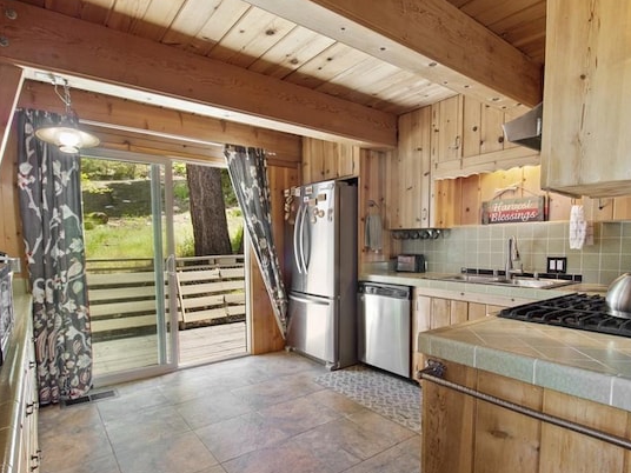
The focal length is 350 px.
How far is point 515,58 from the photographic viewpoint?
2.20m

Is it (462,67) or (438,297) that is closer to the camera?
(462,67)

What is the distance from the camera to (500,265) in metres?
3.01

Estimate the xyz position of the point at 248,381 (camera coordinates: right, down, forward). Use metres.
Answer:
(-0.59, 1.30, 3.14)

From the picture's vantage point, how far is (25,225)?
8.56 feet

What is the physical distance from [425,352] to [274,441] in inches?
57.9

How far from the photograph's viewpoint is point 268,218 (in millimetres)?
3728

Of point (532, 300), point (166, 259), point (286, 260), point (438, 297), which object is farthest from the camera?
point (286, 260)

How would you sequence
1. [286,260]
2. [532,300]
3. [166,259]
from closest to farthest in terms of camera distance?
[532,300] < [166,259] < [286,260]

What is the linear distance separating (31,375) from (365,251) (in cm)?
264

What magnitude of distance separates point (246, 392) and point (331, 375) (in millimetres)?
790

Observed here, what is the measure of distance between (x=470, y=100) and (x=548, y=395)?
8.49 ft

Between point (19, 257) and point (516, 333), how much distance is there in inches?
129

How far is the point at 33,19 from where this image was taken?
1806 mm

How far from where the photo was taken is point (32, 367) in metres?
1.71

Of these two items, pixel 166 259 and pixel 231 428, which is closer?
pixel 231 428

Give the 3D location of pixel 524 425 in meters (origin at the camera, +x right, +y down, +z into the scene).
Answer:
(0.61, 0.55, 1.02)

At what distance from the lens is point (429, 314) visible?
9.38 feet

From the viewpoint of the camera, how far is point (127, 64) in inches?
80.5

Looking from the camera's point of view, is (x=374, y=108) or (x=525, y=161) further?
(x=374, y=108)

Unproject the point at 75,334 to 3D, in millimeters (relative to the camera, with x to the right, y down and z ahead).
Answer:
(-1882, 774, 2770)

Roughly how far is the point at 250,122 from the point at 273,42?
67 centimetres

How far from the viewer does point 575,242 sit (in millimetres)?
2495
